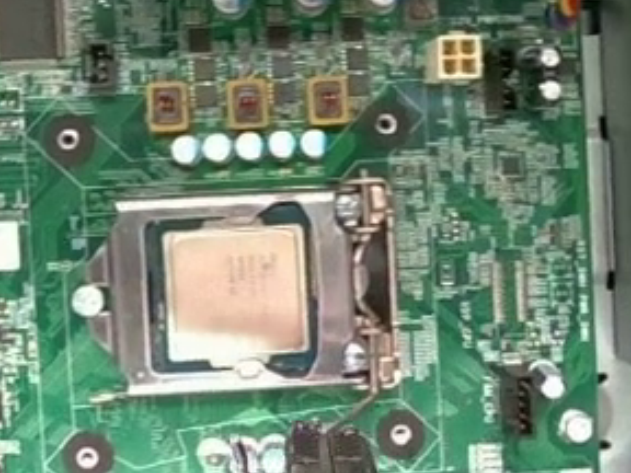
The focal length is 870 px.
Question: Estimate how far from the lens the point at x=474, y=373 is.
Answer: About 21.5 centimetres

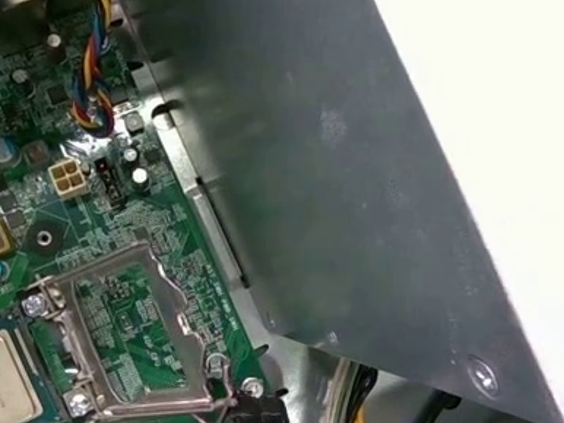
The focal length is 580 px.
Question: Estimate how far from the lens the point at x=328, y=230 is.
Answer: About 11.5 centimetres

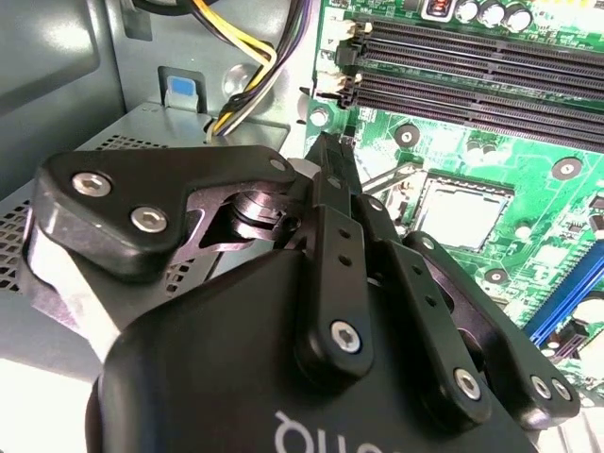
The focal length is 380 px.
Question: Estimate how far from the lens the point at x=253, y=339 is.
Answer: About 6.7 centimetres

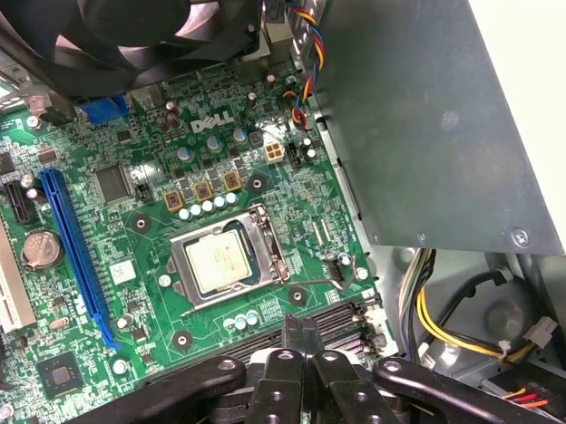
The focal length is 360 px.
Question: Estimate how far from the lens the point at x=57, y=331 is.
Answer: About 21.0 centimetres

